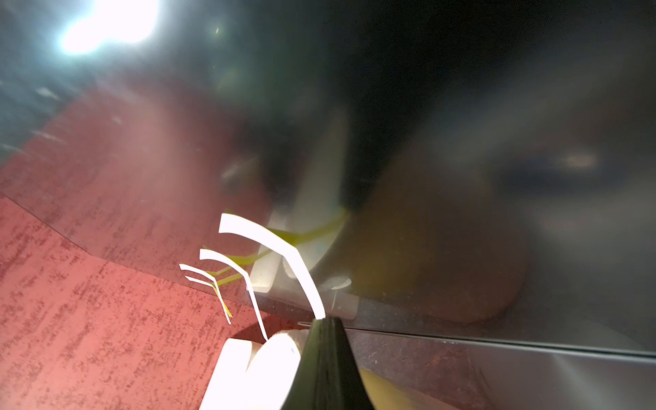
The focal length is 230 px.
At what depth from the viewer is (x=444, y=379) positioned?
366mm

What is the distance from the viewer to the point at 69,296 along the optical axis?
0.538m

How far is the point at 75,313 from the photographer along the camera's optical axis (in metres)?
0.533

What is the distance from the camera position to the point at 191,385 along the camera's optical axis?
0.582 m

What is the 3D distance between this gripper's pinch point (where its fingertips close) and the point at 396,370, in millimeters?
463

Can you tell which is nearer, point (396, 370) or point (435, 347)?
point (435, 347)

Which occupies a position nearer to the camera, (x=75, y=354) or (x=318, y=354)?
(x=318, y=354)

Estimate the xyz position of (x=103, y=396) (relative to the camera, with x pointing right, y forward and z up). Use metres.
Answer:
(-0.490, 0.509, -0.405)

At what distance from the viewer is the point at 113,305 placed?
1.861 ft

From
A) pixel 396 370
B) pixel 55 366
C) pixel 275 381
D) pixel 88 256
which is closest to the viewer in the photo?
pixel 275 381

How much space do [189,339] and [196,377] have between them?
0.088 metres

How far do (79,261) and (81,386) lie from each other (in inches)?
10.12

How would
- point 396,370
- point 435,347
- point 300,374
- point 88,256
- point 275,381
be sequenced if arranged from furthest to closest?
point 88,256
point 396,370
point 435,347
point 275,381
point 300,374

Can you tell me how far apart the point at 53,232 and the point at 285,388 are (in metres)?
0.683

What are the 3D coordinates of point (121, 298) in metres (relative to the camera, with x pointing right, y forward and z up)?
(-0.512, 0.579, -0.229)

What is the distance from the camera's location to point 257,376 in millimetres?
294

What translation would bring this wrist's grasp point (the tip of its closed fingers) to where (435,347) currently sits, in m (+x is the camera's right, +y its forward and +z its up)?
(0.193, 0.305, -0.188)

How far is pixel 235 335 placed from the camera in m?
0.663

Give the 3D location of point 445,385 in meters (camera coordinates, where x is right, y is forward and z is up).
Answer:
(0.191, 0.362, -0.270)

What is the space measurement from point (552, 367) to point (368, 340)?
358 mm

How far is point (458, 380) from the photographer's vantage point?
0.348 meters

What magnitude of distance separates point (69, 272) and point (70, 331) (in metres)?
0.127

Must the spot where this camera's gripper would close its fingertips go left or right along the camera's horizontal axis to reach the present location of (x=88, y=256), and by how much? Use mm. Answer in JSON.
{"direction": "left", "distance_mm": 595}

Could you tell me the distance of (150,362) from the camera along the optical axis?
0.563m

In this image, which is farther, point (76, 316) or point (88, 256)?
point (88, 256)

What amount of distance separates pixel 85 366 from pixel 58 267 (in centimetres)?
22.3

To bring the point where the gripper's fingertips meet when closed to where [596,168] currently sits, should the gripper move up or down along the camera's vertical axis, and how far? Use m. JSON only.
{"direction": "up", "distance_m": 0.058}
